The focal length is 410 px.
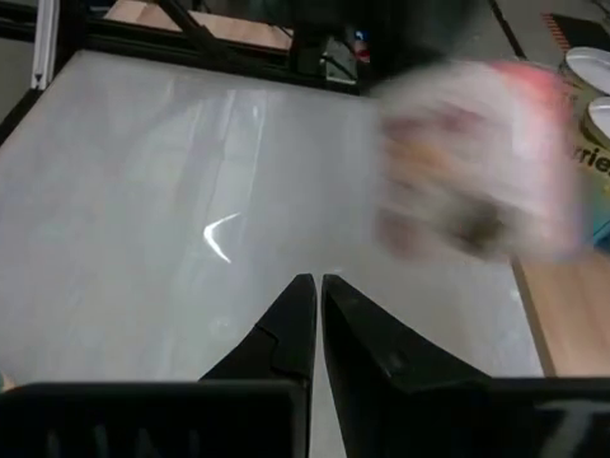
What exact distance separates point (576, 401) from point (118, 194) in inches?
19.67

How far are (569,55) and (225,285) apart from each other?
0.351m

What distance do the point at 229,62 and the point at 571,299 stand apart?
1.926ft

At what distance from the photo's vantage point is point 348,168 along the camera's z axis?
22.07 inches

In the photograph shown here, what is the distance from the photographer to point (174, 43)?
695mm

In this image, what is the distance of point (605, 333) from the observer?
0.928ft

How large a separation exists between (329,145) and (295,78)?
160 millimetres

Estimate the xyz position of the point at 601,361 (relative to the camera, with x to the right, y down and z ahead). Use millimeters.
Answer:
(189, 85, 269)

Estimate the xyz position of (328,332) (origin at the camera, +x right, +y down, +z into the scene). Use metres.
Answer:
(0.005, 0.023, 0.092)

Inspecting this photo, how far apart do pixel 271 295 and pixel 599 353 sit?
0.887 feet

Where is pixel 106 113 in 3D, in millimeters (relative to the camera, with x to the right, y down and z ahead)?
(-272, -157, 551)

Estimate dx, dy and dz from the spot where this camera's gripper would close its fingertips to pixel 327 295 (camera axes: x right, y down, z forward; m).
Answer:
(-0.001, -0.004, -0.017)

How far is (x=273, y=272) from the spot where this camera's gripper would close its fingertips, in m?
0.334

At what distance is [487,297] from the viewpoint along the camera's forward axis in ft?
1.528

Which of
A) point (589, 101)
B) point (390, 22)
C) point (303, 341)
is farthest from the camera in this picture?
point (589, 101)

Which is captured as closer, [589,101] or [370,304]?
[370,304]

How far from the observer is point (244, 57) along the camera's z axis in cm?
70.0

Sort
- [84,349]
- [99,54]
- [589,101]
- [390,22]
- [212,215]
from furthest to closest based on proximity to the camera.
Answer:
[99,54]
[212,215]
[84,349]
[589,101]
[390,22]

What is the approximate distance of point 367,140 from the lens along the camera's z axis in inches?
23.80

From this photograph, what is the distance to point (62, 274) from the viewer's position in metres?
0.398

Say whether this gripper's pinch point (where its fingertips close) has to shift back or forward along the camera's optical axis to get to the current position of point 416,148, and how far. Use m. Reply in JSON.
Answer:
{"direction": "forward", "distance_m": 0.058}

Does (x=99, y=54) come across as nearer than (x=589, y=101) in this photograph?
No

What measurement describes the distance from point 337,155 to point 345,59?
0.240m

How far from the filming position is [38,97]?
0.551m

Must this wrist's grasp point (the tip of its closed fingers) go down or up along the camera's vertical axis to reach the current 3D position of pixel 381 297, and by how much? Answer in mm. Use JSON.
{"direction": "down", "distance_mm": 54}

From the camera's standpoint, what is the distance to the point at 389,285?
17.86 inches
